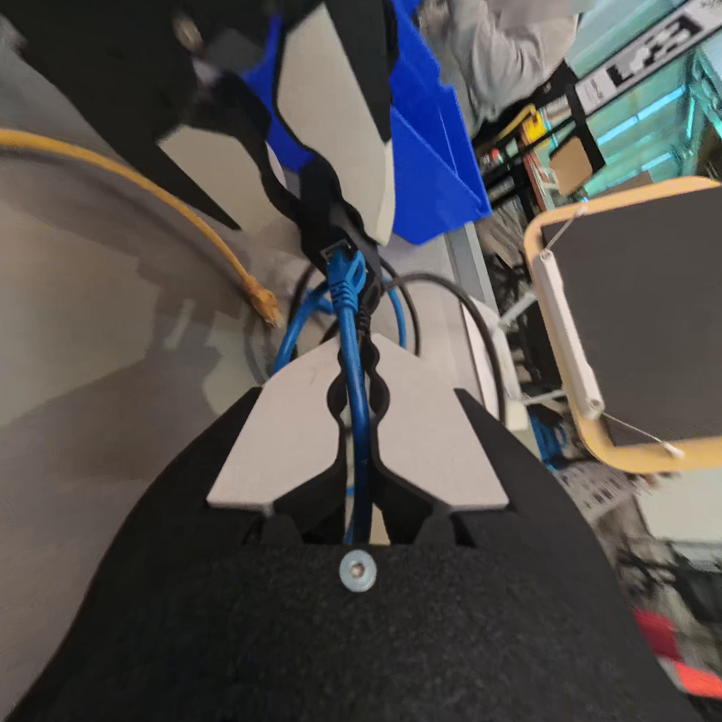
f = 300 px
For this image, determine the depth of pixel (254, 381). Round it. It's about 8 inches away.
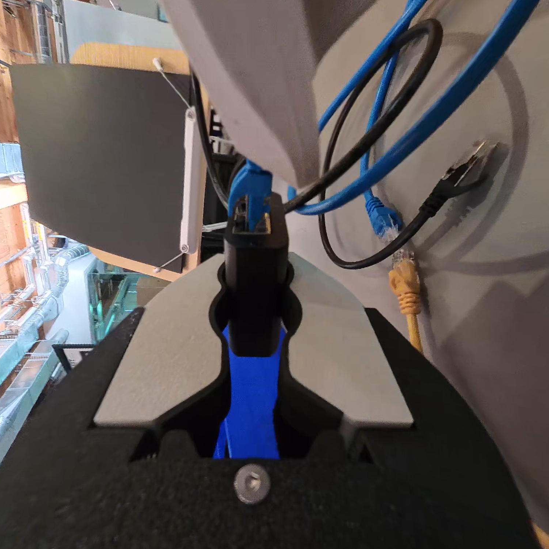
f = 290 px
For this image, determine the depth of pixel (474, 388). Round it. It's about 6 inches away.
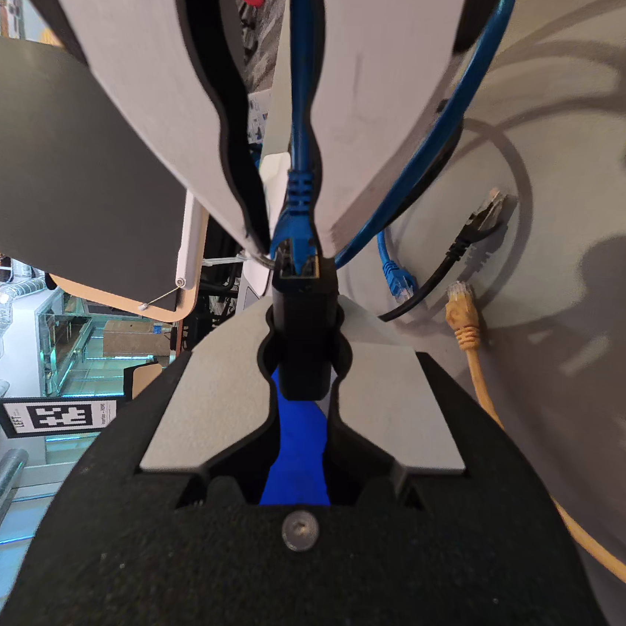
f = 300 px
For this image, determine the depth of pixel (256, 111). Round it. It's about 82 inches away.
